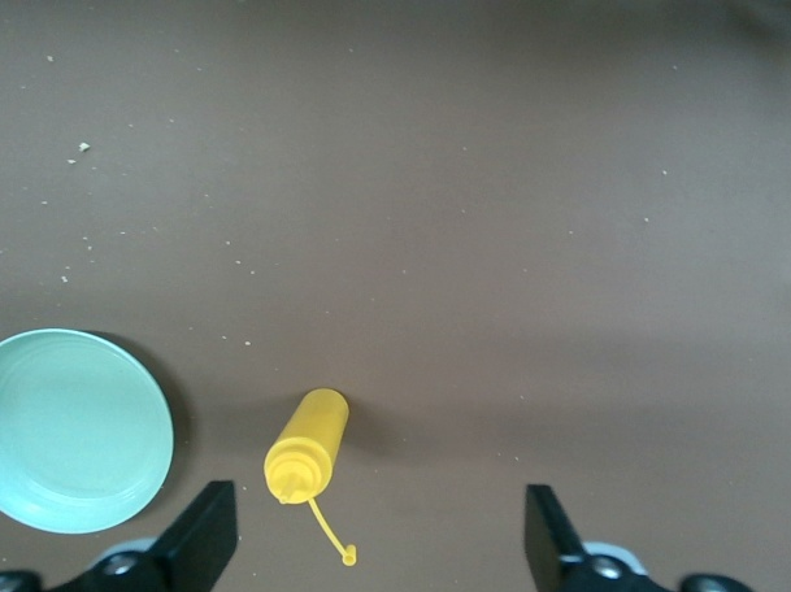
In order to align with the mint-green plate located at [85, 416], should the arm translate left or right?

My answer: left.

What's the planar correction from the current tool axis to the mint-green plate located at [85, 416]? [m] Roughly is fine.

It's 0.31m left and 0.08m down in the gripper's frame.

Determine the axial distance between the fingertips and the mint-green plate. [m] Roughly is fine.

0.31m along the approach axis.

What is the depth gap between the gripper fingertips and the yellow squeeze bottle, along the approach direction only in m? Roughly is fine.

0.17m forward.

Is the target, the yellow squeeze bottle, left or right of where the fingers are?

Left, that's it.

